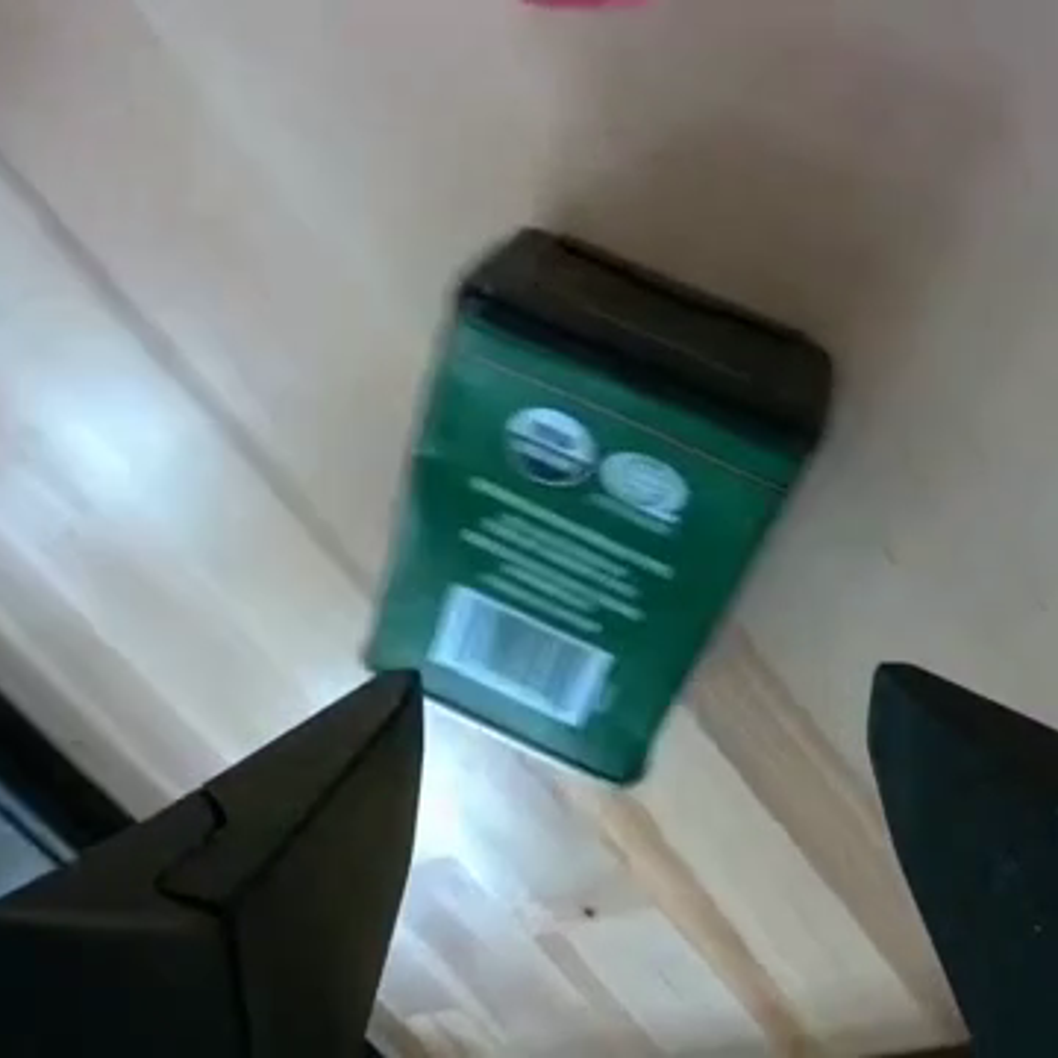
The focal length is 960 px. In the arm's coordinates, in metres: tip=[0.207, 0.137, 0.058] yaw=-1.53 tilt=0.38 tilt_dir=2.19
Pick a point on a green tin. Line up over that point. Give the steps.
Green tin: pixel (598, 504)
Spot straight below the gripper: (714, 531)
Error right in the image ≈ -0.019 m
Error up in the image ≈ 0.001 m
Image right, in the arm's axes = (cos(yaw), sin(yaw)) = (cos(-1.53), sin(-1.53)) = (0.041, -0.999)
Image up, in the arm's axes = (-sin(yaw), cos(yaw)) = (0.999, 0.041)
Move = error right × image right + error up × image up = -0.019 × (0.041, -0.999) + 0.001 × (0.999, 0.041) = (0.000, 0.019) m
Target = tip + move = (0.207, 0.137) + (0.000, 0.019) = (0.207, 0.156) m
Distance to move = √(0.000² + 0.019²) = 0.019 m
Lined up before moving (within 0.02 m)? 0.019 < 0.02, so yes
